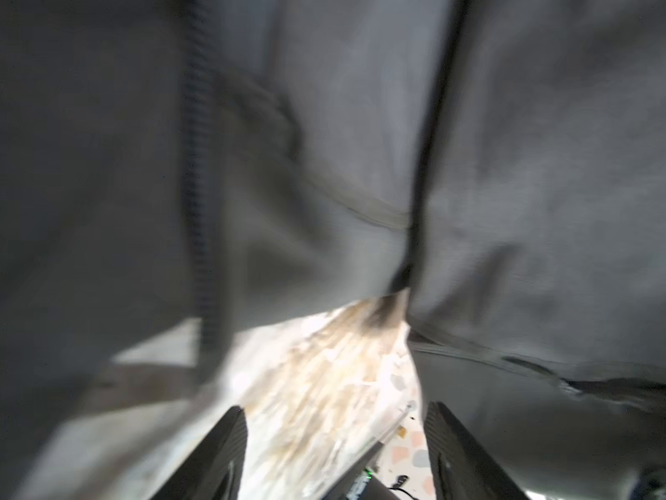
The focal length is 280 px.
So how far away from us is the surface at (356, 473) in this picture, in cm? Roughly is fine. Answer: 32 centimetres.
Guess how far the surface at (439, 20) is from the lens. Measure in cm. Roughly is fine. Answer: 10 centimetres.
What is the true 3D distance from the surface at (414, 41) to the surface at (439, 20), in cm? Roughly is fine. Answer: 2 centimetres.
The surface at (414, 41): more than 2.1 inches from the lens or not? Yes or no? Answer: Yes.
